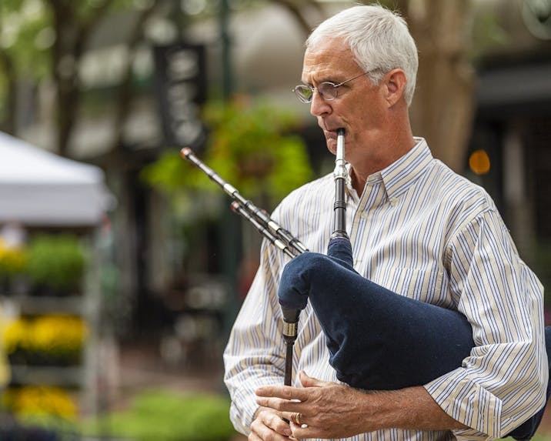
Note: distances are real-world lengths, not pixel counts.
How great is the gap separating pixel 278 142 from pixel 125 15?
73.4 feet

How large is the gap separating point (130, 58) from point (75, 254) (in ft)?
45.1

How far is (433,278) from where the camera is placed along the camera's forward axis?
4082mm

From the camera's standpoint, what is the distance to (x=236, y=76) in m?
34.1

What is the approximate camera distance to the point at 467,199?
4.09m

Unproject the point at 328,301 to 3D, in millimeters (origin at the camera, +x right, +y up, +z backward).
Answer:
(102, -154, -3695)

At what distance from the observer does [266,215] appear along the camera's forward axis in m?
4.45

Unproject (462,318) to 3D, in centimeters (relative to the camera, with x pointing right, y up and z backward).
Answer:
(38, -20, -398)

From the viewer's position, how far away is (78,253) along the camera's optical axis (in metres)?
17.5

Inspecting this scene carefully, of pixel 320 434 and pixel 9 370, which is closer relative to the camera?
pixel 320 434

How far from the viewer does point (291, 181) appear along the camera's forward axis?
1762 cm

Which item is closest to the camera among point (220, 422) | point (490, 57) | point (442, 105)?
point (442, 105)

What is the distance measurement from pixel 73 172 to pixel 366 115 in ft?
40.2

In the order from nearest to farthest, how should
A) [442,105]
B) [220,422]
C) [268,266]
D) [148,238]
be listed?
1. [268,266]
2. [442,105]
3. [220,422]
4. [148,238]

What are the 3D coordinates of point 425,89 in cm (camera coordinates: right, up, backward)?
(89, 77, -1144)

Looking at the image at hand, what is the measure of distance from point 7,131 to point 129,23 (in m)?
8.22

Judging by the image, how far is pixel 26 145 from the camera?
1730 centimetres

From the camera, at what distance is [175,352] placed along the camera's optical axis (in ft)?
98.7

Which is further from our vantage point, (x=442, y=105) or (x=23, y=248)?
(x=23, y=248)

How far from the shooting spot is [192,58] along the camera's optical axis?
2161 cm

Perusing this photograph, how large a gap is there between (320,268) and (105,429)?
43.4ft

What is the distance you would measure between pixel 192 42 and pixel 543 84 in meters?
6.23

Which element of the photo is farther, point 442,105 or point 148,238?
point 148,238
